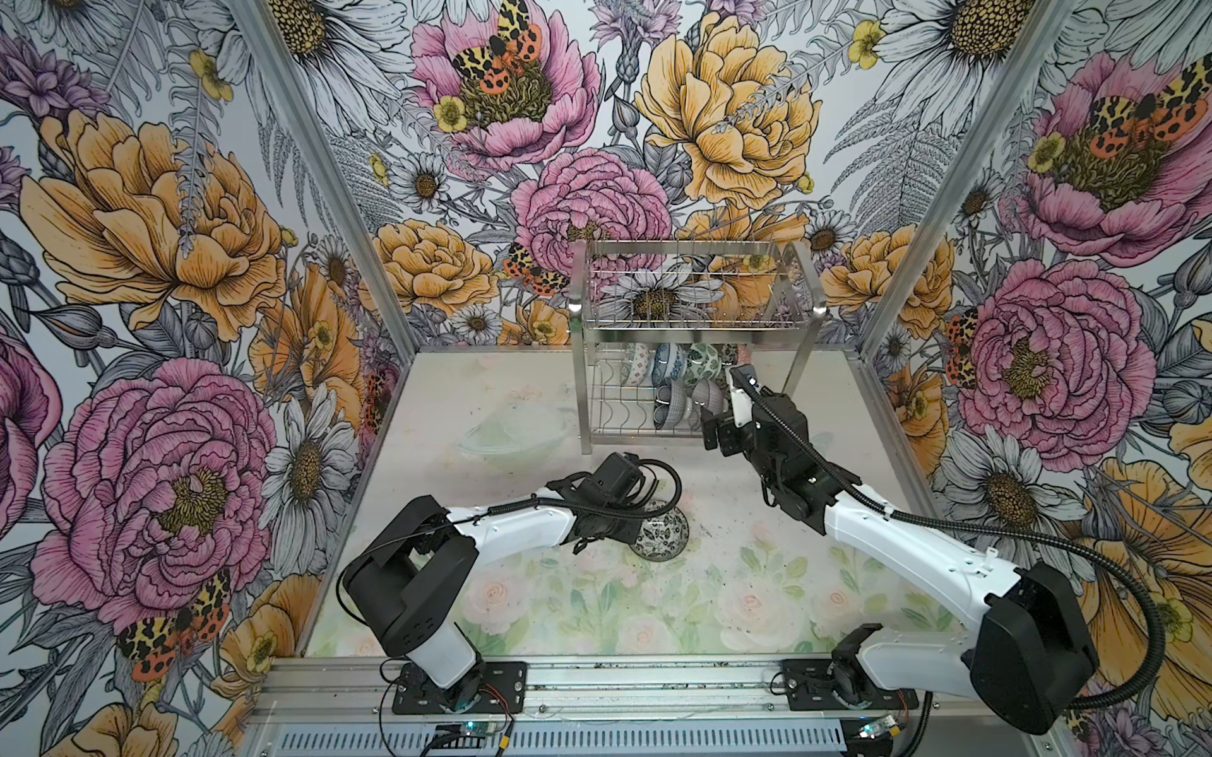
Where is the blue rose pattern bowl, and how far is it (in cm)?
(659, 354), 114.4 cm
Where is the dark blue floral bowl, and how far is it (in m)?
(661, 393), 1.061 m
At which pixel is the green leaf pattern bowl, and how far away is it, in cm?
(706, 362), 104.3 cm
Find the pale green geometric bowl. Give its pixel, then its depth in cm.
(637, 352), 104.0 cm
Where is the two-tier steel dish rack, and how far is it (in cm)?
(661, 323), 122.1 cm
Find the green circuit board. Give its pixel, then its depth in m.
(471, 728), 0.715 m
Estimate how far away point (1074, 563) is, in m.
0.720
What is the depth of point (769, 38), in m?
0.772
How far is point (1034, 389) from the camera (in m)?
0.783
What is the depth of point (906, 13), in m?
0.747
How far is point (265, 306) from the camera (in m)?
0.755
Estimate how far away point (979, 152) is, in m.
0.870
